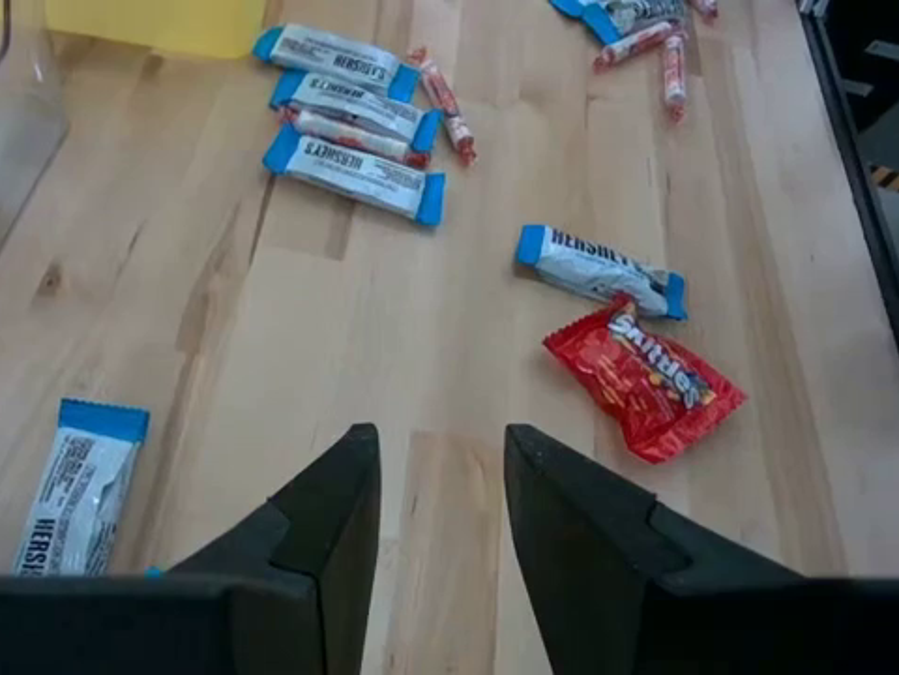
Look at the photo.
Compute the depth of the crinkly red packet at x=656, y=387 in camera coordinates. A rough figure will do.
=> 28 centimetres
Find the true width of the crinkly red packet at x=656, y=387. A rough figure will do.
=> 7 centimetres
